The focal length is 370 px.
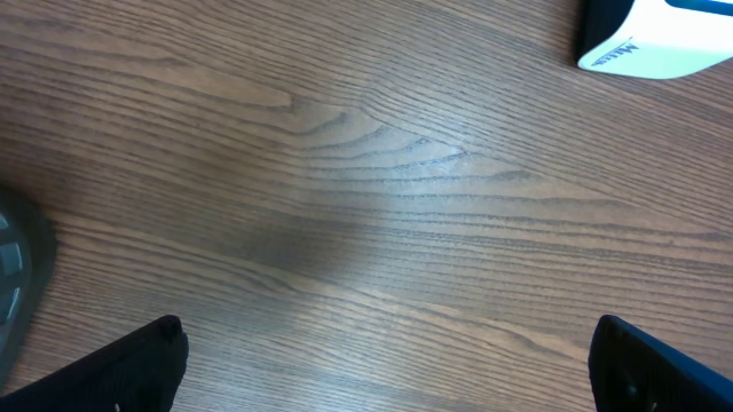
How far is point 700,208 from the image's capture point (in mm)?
303

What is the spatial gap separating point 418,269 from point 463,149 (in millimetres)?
96

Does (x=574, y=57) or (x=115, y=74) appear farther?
(x=574, y=57)

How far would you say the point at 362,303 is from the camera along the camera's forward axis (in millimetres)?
282

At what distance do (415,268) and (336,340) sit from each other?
81 mm

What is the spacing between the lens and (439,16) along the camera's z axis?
263 mm

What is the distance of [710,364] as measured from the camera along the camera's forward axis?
0.32 m

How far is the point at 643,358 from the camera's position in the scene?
0.07 meters

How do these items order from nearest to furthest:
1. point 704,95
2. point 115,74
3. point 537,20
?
point 115,74 → point 537,20 → point 704,95

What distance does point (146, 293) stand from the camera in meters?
0.26

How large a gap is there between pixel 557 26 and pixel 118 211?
34.1 cm

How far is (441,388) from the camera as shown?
297mm

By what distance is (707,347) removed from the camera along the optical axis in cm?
31.9

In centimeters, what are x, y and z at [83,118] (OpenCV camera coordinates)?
(-19.1, -5.9, 24.6)

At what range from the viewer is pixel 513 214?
0.29 m

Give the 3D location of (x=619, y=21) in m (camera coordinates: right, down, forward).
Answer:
(0.155, -0.115, 0.228)

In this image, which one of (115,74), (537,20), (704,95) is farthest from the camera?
(704,95)

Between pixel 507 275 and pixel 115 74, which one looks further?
pixel 507 275

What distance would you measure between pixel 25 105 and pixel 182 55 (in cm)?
10.6

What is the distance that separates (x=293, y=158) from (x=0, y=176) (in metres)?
0.19

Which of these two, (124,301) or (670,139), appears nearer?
(124,301)

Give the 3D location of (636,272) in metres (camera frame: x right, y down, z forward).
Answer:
(0.220, 0.054, 0.303)

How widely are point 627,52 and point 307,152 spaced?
0.22m
